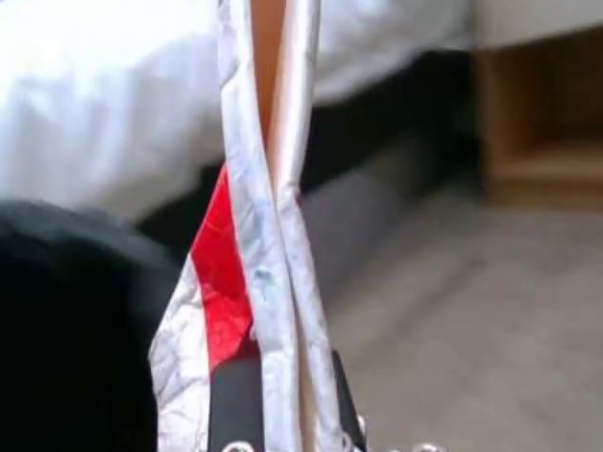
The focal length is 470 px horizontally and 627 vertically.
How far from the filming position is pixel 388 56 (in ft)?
3.081

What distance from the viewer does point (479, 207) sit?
3.791 ft

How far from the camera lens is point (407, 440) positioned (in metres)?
0.619

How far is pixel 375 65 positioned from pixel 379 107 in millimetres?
98

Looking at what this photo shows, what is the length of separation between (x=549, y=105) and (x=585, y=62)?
9.8 cm

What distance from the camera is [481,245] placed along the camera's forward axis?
39.56 inches

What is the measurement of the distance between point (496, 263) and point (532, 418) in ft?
1.184

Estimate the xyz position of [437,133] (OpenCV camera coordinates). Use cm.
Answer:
(36.5, -18.7, 136.0)

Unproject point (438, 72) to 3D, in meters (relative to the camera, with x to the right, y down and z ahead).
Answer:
(0.303, -0.258, 1.125)

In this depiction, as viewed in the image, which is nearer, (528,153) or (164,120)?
(164,120)

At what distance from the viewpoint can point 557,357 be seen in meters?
0.681

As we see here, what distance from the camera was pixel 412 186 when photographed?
4.107 feet

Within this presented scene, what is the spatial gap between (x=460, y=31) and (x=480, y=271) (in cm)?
39.8

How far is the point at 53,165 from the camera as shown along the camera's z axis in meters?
0.566

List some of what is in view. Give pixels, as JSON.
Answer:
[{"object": "packet", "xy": [272, 241]}]

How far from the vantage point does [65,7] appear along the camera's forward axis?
0.595 meters

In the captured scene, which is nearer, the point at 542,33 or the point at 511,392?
the point at 511,392

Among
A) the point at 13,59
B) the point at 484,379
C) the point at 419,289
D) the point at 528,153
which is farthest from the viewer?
the point at 528,153
